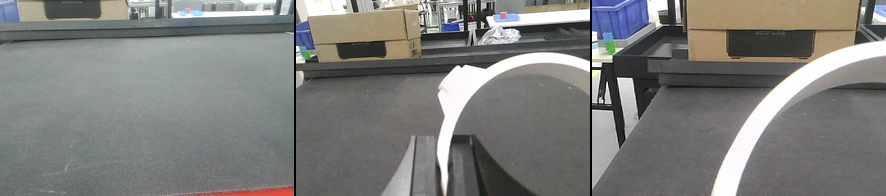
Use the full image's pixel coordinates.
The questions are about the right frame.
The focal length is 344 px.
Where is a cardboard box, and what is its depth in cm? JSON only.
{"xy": [773, 14], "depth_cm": 93.1}
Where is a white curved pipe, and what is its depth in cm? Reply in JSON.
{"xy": [790, 87], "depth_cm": 11.1}
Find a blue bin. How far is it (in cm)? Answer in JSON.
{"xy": [603, 11], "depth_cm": 150.5}
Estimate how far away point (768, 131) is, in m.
0.774
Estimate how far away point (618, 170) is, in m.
0.667
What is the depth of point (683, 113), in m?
0.891
